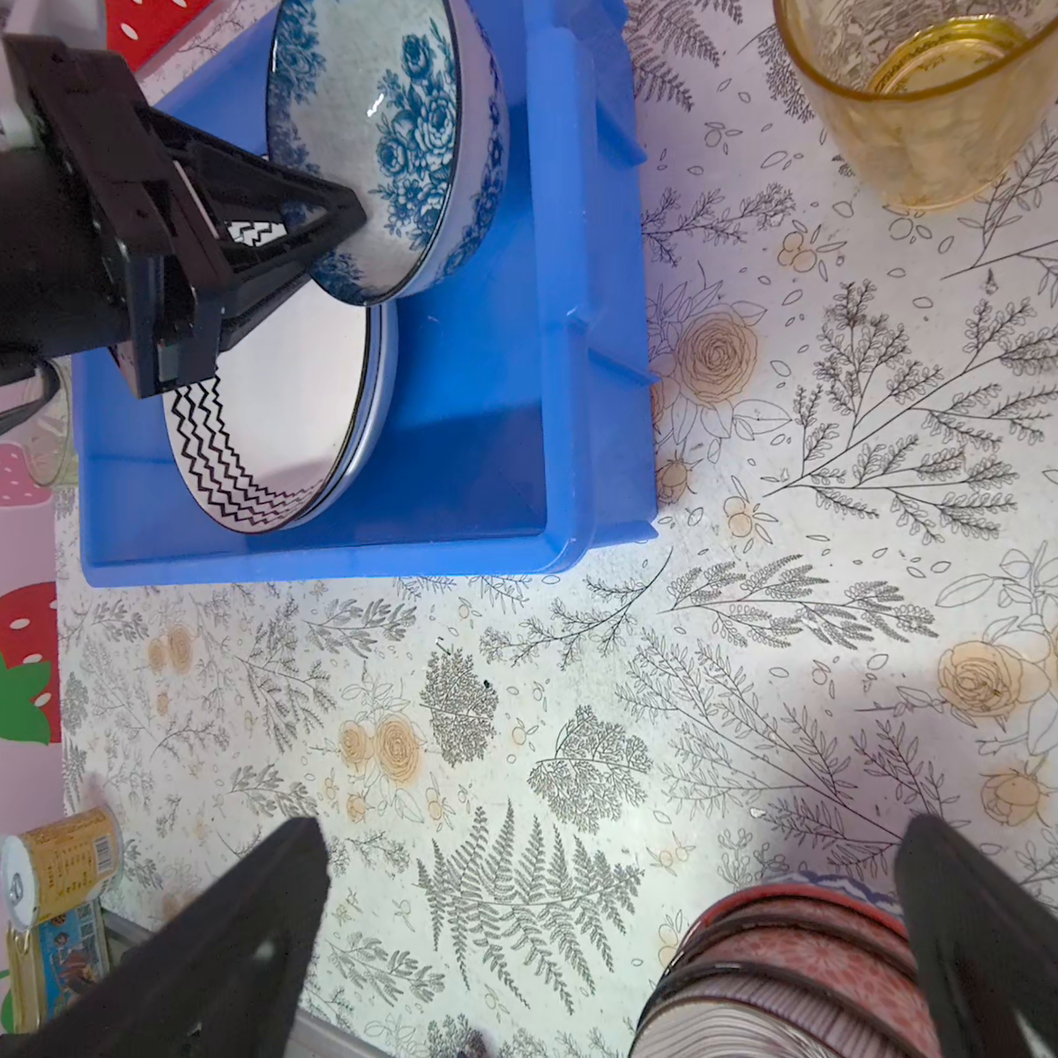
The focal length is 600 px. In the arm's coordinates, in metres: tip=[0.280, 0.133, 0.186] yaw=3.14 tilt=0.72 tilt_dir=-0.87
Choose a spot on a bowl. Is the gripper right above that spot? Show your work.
Bowl: at (389, 119)
Going straight down, the gripper lands at: (816, 666)
Gap right in the image ≈ -0.156 m
Gap up in the image ≈ 0.222 m
Image right, in the arm's axes = (cos(yaw), sin(yaw)) = (cos(3.14), sin(3.14)) = (-1.000, 0.002)
Image up, in the arm's axes = (-sin(yaw), cos(yaw)) = (-0.002, -1.000)
Move = gap right · image right + gap up · image up = -0.156 · (-1.000, 0.002) + 0.222 · (-0.002, -1.000) = (0.156, -0.222) m
Target = tip + move = (0.280, 0.133) + (0.156, -0.222) = (0.436, -0.089) m
Distance to move = √(0.156² + (-0.222)²) = 0.271 m
Lined up (within 0.02 m)? 0.271 ≥ 0.02, so no
